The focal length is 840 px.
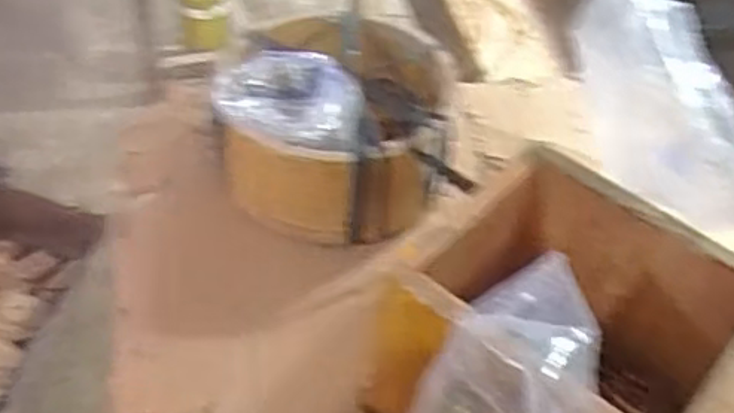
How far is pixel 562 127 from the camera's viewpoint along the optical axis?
3.092 feet

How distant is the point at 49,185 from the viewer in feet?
6.62

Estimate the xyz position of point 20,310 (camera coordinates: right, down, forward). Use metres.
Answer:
(-0.659, 0.198, 1.607)

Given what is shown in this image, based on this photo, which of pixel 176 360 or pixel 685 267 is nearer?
pixel 685 267

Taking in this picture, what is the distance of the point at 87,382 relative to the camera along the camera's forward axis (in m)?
1.59

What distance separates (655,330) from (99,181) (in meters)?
1.58

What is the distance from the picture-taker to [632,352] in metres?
0.68

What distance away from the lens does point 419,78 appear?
0.83m

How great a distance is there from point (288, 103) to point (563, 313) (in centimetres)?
36.6

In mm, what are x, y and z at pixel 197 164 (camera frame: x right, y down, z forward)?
(-174, -43, 869)

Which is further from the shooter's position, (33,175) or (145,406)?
(33,175)

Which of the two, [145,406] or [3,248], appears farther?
[3,248]

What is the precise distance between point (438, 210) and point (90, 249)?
1034 millimetres

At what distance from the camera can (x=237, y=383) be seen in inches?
26.79

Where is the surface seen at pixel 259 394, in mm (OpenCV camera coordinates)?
(-86, 150, 675)

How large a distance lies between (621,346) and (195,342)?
1.148 feet

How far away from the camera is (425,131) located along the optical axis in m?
0.75

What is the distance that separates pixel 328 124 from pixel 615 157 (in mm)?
262

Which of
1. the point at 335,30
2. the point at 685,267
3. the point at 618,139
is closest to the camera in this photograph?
the point at 685,267

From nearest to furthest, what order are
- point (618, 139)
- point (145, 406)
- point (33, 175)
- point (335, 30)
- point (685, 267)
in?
point (685, 267)
point (145, 406)
point (618, 139)
point (335, 30)
point (33, 175)

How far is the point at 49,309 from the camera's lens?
5.387 feet

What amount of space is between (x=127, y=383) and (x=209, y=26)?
5.445 ft

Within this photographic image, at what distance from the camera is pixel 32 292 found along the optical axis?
1.65 m
